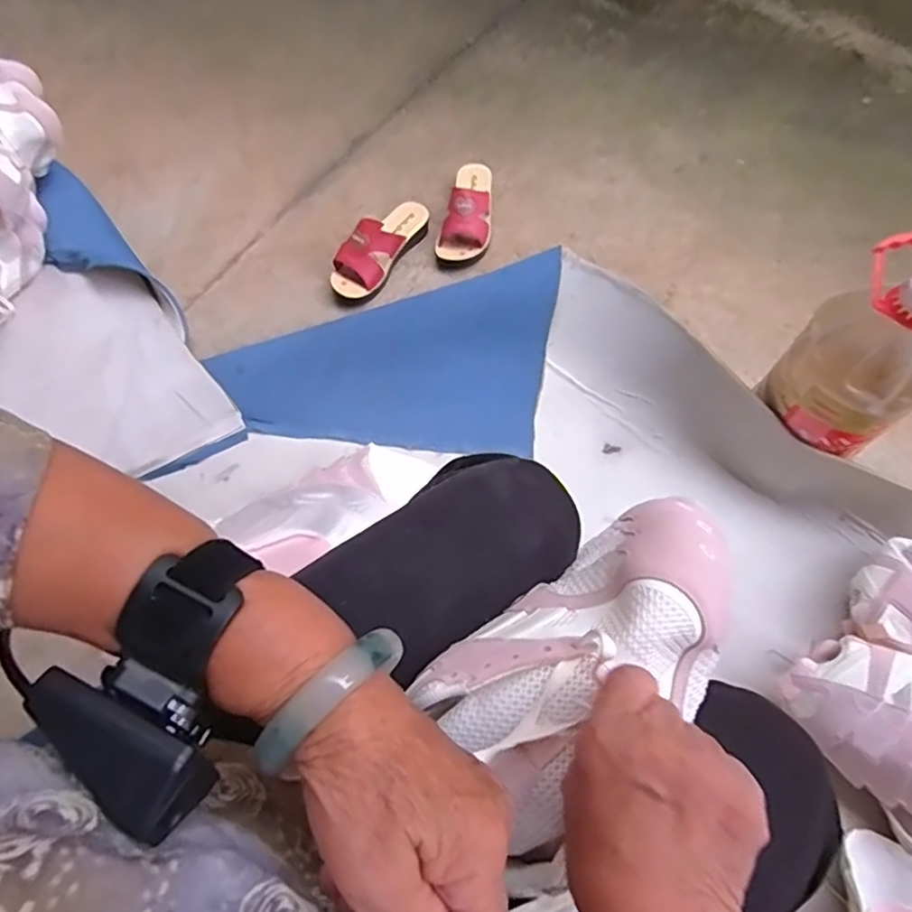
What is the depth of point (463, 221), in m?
1.03
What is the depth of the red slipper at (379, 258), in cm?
103.6
